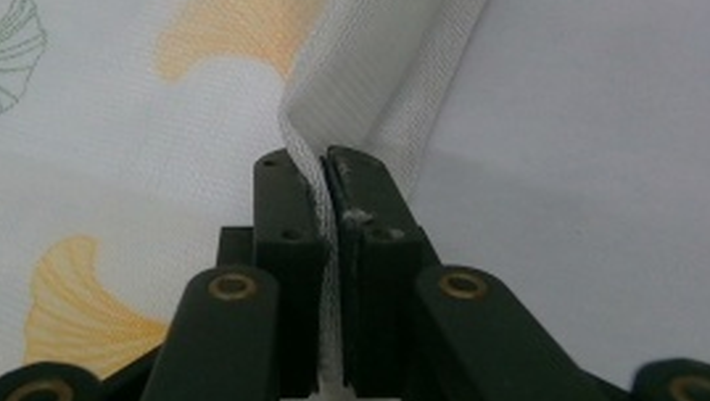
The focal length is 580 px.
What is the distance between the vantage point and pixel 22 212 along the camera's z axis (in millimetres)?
132

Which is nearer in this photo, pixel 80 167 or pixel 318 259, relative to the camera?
pixel 318 259

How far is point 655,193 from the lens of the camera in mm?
126

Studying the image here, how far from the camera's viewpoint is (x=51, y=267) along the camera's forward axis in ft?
0.418

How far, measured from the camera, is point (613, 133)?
13.0 cm

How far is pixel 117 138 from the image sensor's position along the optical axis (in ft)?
0.447

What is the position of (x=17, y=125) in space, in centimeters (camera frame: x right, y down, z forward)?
(-8.7, -1.9, 13.8)

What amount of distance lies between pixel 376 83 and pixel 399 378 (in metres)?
0.057

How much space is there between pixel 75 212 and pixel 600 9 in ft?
0.430

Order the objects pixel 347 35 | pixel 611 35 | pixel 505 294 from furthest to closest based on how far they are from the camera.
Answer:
pixel 611 35, pixel 347 35, pixel 505 294

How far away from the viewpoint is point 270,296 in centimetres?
6.8

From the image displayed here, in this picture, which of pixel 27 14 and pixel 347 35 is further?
pixel 27 14

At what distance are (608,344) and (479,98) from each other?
0.177 feet

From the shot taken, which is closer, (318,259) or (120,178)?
(318,259)

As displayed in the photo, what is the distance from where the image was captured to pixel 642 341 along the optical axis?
0.119 meters

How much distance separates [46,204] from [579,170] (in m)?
0.123

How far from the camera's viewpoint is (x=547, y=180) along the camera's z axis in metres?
0.129

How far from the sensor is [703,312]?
4.69 inches

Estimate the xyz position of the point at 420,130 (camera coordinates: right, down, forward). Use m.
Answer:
(0.013, -0.014, 0.117)

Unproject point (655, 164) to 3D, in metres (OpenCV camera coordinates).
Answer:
(0.062, -0.008, 0.128)

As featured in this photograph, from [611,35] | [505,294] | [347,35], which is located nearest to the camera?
[505,294]

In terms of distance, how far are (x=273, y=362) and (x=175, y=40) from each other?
10.7 cm

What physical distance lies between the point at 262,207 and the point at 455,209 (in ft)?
0.145
